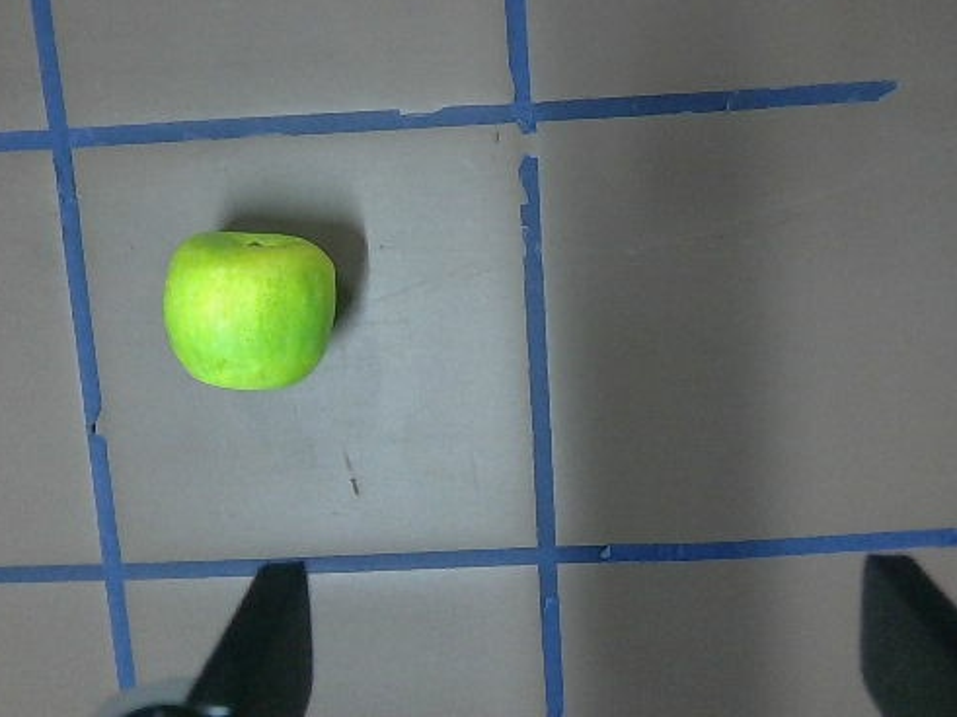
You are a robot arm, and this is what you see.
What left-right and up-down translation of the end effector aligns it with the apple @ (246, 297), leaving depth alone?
You'd go 5.1 in left and 0.4 in up.
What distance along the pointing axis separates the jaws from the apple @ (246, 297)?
9.4 in more.
